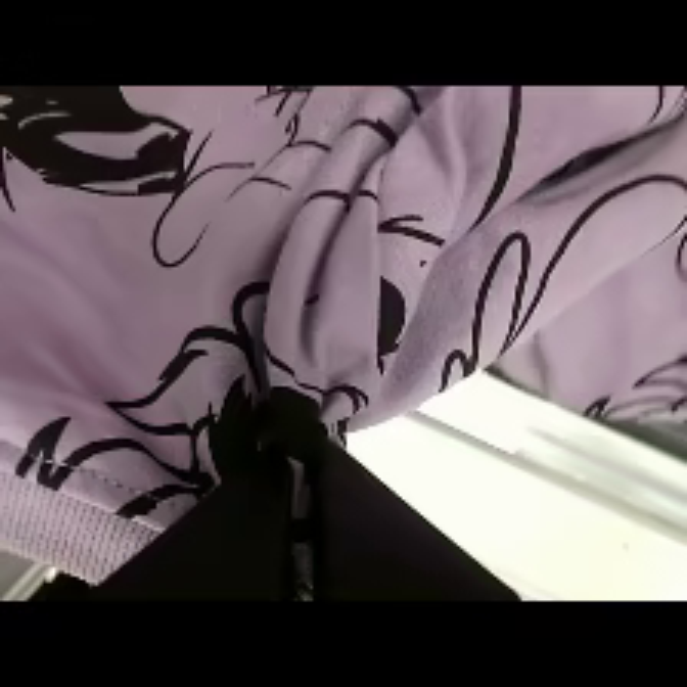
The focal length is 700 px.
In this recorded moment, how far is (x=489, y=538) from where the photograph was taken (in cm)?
44.3

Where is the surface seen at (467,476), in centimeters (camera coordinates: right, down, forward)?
(10.4, 5.9, 42.9)

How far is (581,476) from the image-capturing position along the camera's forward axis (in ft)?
1.355

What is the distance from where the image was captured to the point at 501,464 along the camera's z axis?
0.420m

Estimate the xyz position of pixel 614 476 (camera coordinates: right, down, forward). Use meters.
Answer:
(0.183, 0.056, 0.407)

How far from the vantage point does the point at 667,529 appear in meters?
0.412

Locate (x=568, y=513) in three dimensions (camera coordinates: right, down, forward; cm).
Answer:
(16.4, 8.1, 42.5)

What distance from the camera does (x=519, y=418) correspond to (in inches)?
15.92

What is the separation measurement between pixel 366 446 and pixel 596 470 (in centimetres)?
13.4

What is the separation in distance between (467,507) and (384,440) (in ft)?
0.222

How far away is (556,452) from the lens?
0.411 m

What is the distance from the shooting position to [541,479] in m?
0.421

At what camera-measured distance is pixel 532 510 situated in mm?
430

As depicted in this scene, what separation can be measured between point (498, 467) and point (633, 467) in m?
0.074

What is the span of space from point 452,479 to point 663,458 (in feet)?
0.384

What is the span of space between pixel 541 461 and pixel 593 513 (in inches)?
1.80

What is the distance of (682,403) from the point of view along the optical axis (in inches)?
12.95
